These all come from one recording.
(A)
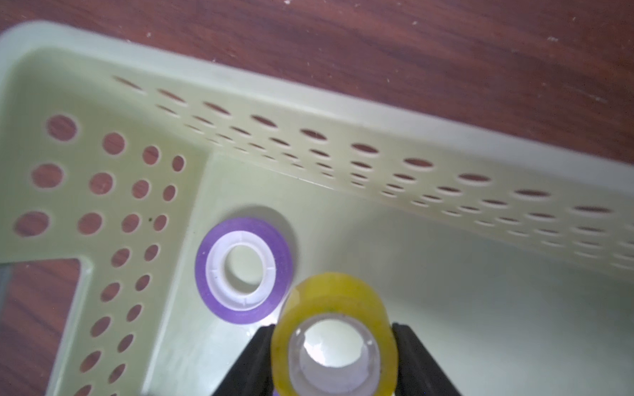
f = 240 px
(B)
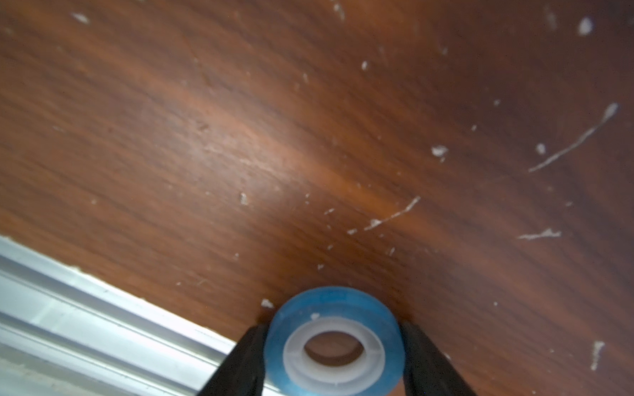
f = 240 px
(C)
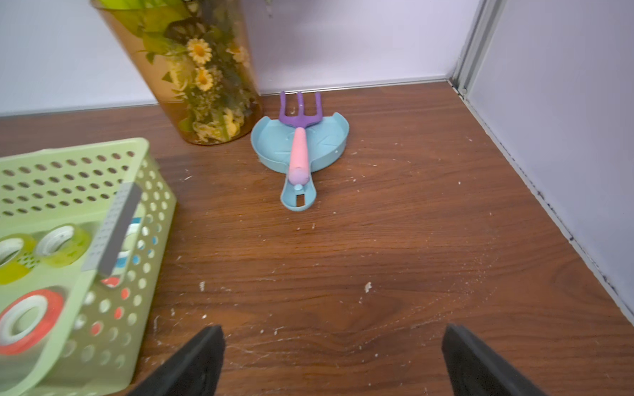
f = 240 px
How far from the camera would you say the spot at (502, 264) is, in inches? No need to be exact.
10 inches.
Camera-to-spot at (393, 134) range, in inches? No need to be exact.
16 inches.
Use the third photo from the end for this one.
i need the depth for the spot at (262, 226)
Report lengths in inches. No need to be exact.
5 inches.
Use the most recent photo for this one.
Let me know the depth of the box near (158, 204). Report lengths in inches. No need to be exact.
10 inches.
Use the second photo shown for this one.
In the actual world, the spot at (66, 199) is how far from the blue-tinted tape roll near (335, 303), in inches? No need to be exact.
4 inches.
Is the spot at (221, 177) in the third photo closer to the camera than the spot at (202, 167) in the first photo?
Nope.
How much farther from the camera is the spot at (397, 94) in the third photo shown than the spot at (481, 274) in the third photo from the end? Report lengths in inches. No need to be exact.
14 inches.
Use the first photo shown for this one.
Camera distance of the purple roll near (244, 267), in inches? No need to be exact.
5 inches.
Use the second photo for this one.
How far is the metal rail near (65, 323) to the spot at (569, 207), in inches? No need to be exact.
8 inches.
